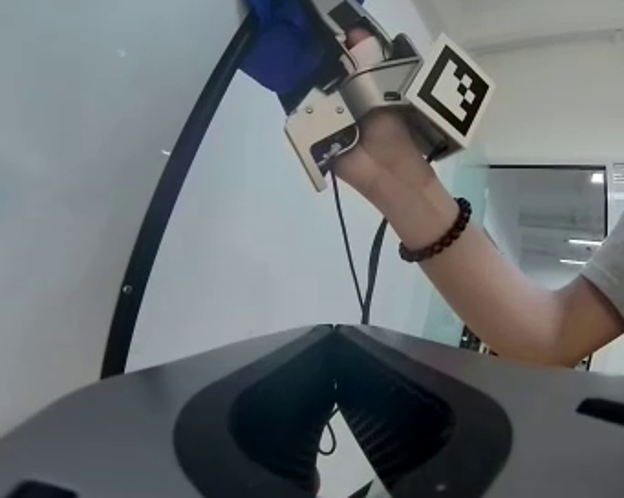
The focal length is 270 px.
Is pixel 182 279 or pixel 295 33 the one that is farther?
pixel 182 279

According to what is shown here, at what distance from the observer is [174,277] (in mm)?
534

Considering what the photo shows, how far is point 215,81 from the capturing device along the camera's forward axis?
168 mm

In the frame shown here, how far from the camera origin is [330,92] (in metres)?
0.18

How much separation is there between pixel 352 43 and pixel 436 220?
156 mm

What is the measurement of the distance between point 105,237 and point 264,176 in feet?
1.69

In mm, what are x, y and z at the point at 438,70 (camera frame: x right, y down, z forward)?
(88, -123, 154)

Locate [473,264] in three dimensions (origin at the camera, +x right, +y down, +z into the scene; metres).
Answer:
(0.140, 0.018, 0.222)

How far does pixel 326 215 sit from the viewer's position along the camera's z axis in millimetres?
789

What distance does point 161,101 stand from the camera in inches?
5.44

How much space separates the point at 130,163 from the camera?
0.14 metres

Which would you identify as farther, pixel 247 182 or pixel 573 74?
pixel 573 74

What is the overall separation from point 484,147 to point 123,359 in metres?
2.45

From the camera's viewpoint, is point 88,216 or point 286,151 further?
point 286,151

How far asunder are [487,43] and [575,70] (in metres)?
0.79

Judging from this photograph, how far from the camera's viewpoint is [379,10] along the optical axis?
0.78 meters

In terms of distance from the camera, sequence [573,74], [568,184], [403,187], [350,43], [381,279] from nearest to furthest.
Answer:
[350,43] → [403,187] → [381,279] → [573,74] → [568,184]

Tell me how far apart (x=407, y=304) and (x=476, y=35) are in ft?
7.35

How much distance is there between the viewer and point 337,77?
18.3 centimetres

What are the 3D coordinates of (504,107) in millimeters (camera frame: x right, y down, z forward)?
(1595, -1124, 1753)

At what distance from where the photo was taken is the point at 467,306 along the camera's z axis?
9.49 inches

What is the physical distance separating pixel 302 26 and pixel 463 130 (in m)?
0.15

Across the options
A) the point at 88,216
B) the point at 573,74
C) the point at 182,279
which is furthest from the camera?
the point at 573,74
